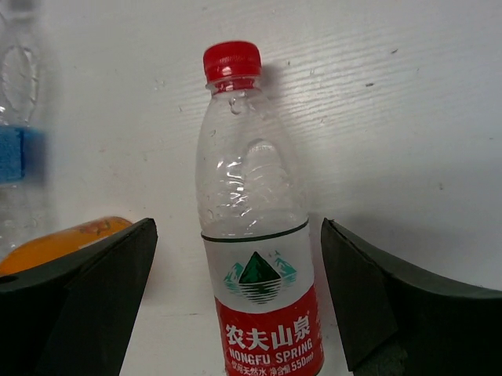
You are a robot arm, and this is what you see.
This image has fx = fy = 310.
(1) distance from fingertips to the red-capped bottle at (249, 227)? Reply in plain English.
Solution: The gap between the jaw tips and the red-capped bottle at (249, 227) is about 0.01 m.
